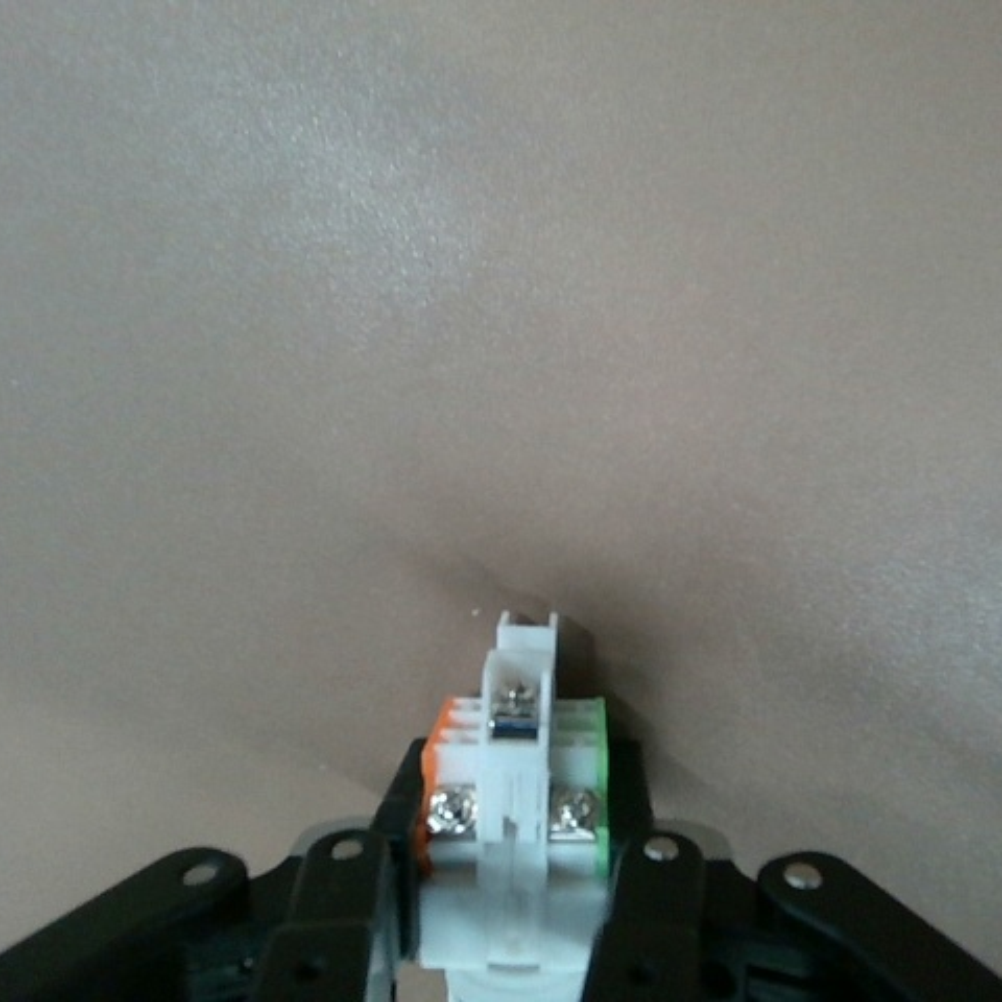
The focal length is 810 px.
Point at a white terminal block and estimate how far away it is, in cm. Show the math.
Pixel: (514, 892)
Edge pixels: (429, 805), (606, 811)
Size in the image = sqrt((606 - 429)**2 + (811 - 805)**2) = 177 px
Actual size ~ 2.8 cm
Distance from the camera = focal length * actual size / size in the image = 810 * 2.8 / 177 = 12.8 cm
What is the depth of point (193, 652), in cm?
16.4
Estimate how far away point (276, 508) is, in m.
0.158
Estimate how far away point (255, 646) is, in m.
0.162
